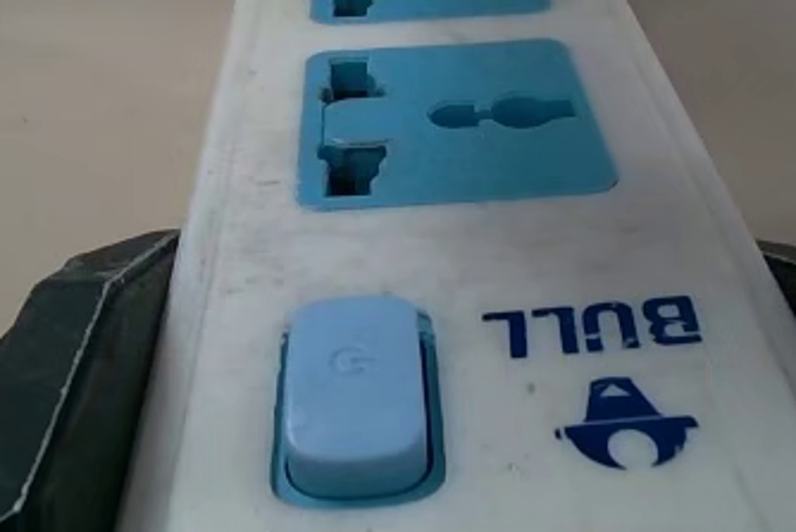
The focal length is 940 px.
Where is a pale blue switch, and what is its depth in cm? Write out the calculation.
Location: (353, 380)
Edge pixels: (282, 402), (425, 393)
Size in pixels = sqrt((425 - 282)**2 + (402 - 393)**2) = 143 px
Physical size ~ 1.0 cm
Distance = focal length * physical size / size in pixels = 940 * 1.0 / 143 = 6.6 cm
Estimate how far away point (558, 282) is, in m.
0.079
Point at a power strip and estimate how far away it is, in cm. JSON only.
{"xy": [489, 413], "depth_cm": 7.0}
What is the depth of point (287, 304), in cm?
8.0
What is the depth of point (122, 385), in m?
0.073
